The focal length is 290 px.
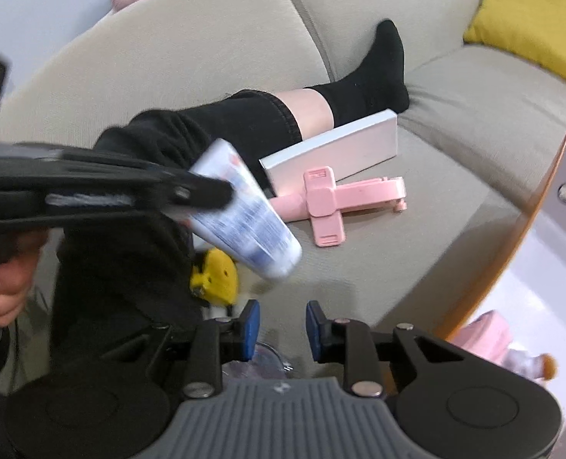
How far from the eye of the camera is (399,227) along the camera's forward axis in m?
0.281

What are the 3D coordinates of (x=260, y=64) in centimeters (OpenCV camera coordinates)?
(-3.3, -23.8, 35.9)

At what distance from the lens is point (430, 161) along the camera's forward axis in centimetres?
32.2

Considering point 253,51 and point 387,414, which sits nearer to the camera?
point 387,414

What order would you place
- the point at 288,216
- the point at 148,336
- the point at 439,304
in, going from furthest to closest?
the point at 288,216, the point at 439,304, the point at 148,336

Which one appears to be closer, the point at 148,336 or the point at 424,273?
the point at 148,336

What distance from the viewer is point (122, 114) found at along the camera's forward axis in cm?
32.2

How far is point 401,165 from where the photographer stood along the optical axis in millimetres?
328

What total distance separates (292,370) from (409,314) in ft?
0.381

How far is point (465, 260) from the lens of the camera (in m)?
0.239

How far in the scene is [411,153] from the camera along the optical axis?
33.6 cm

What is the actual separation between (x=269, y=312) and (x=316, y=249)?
0.081 m

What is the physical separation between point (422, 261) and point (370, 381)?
0.744ft

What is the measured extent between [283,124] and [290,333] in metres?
0.226

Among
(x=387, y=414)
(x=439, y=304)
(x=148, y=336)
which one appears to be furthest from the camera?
(x=439, y=304)

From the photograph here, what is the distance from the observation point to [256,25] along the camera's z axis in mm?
328

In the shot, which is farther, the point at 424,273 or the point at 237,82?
the point at 237,82

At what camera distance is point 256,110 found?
30.2 centimetres

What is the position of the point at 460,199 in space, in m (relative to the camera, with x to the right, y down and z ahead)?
(0.203, -0.038, 0.279)

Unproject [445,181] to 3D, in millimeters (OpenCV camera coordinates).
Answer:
(195, -61, 299)

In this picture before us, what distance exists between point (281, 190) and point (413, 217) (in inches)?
5.80

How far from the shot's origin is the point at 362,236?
28.7 cm

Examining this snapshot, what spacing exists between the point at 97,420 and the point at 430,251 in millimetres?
286
